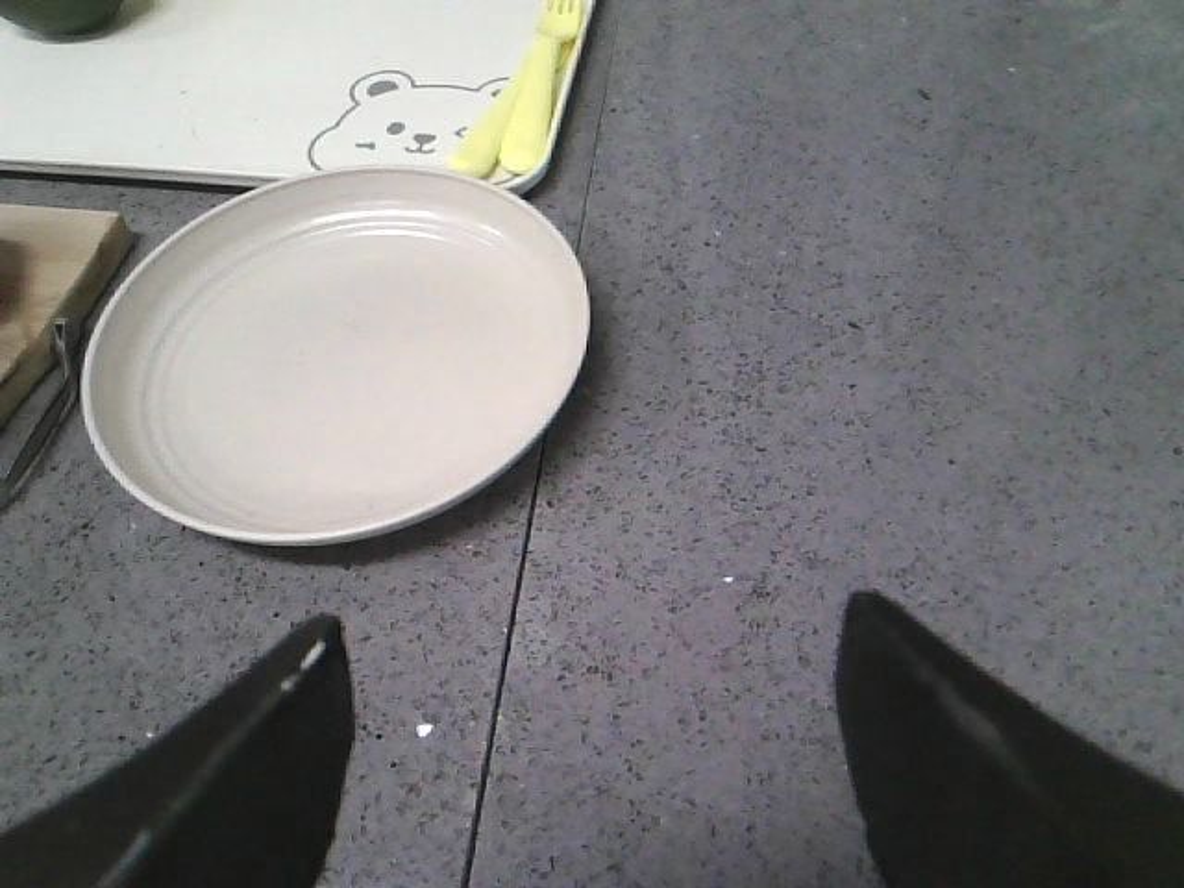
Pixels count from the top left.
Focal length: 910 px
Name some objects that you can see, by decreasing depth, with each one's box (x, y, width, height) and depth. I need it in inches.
- white bear tray: [0, 0, 540, 187]; 19.8 in
- yellow plastic fork: [500, 0, 83, 174]; 18.0 in
- wooden board: [0, 204, 133, 223]; 16.1 in
- dark metal utensil: [0, 318, 83, 193]; 15.3 in
- white oval plate: [81, 168, 509, 378]; 15.2 in

